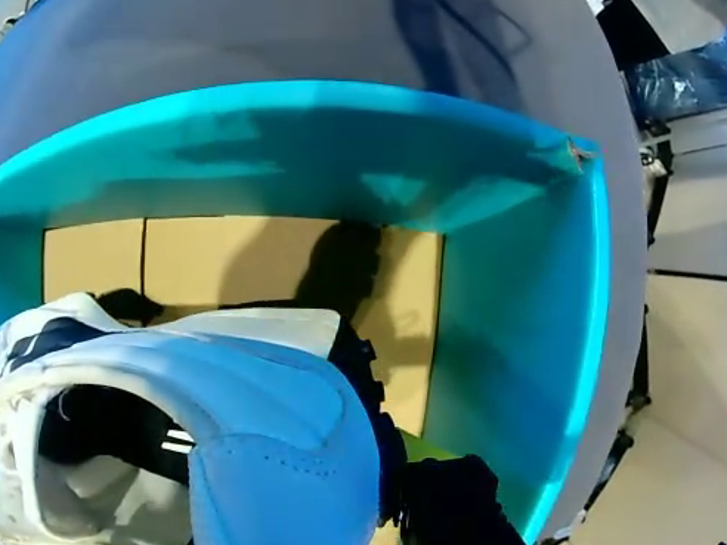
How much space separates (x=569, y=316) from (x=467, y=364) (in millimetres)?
82

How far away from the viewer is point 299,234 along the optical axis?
197 millimetres

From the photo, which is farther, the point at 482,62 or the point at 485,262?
the point at 482,62

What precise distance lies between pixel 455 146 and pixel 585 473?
359mm

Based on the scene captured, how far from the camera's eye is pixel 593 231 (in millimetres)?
68

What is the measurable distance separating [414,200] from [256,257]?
111 millimetres

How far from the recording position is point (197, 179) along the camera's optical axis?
0.115 metres

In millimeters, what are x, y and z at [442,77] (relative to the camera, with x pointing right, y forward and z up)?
(62, 207, 156)

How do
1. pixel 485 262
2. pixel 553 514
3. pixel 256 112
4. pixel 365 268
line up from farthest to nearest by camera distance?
pixel 553 514 → pixel 365 268 → pixel 485 262 → pixel 256 112

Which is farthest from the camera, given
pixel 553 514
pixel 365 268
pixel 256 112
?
pixel 553 514

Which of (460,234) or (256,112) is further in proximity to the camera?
(460,234)

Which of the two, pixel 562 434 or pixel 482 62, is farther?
pixel 482 62

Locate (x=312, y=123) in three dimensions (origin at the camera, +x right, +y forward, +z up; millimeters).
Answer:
(-13, 73, 39)

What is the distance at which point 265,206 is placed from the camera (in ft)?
0.549

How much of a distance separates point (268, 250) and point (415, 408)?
5.84 inches

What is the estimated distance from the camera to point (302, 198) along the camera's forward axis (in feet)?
0.492

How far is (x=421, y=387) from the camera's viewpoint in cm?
20.4

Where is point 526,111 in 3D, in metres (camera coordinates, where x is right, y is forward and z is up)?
(0.135, 0.211, 0.139)

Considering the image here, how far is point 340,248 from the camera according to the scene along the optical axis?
7.82 inches

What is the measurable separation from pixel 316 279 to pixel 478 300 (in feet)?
0.330

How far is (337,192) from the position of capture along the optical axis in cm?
13.8

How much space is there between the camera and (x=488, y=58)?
0.209 metres

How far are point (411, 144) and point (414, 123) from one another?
0.039 feet
